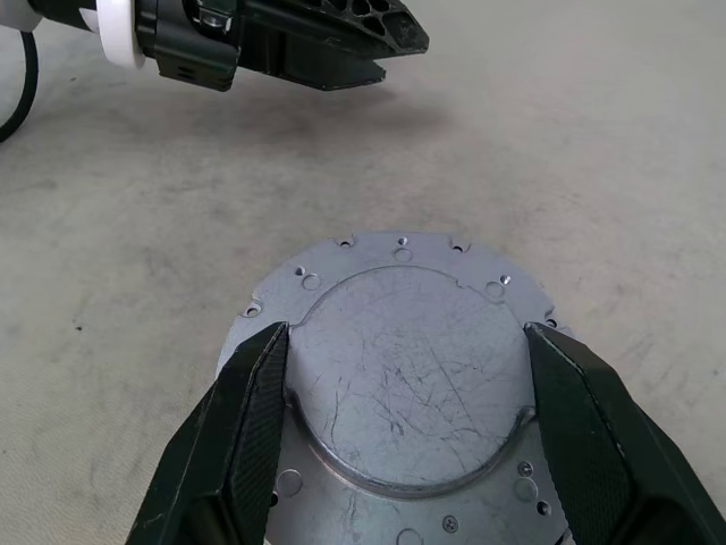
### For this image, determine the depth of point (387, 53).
It's about 16.0 centimeters away.

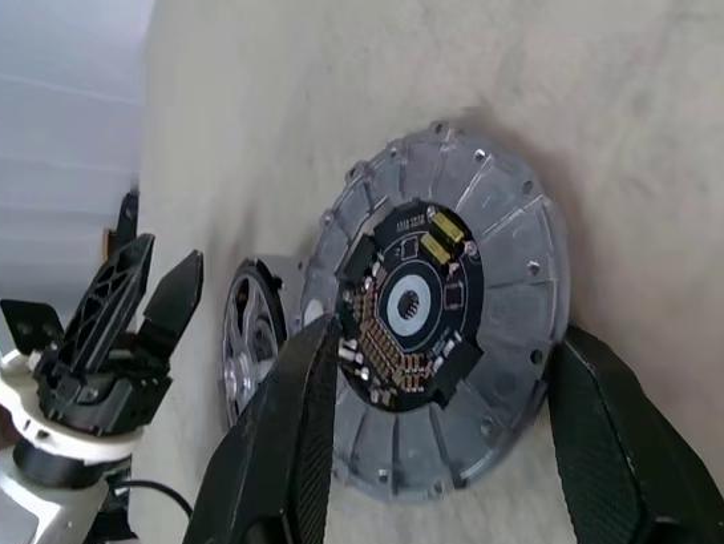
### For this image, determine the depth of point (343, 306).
It's about 14.3 centimeters away.

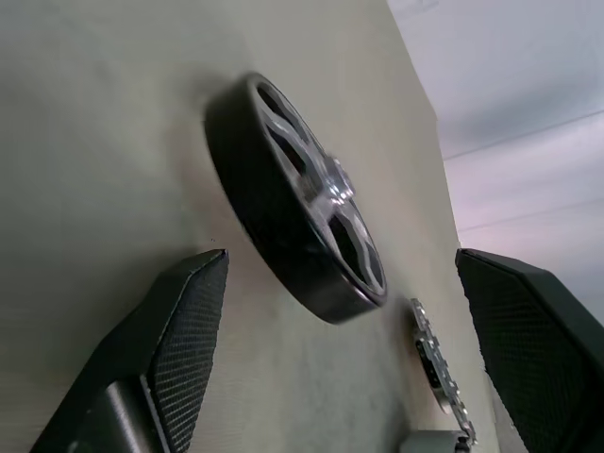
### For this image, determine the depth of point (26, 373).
It's about 6.4 centimeters away.

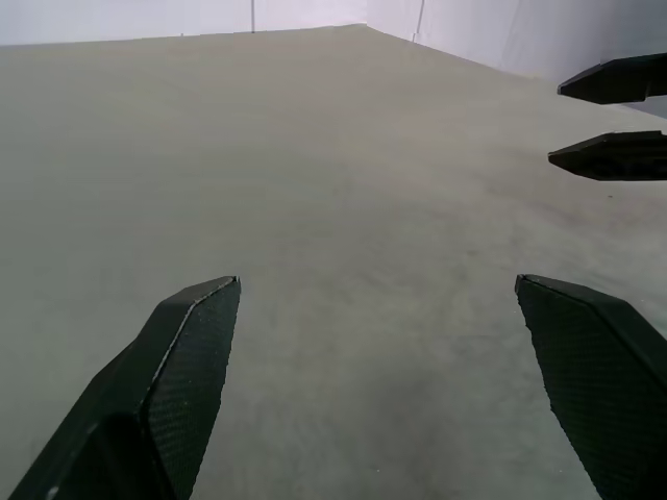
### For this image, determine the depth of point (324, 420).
It's about 13.8 centimeters away.

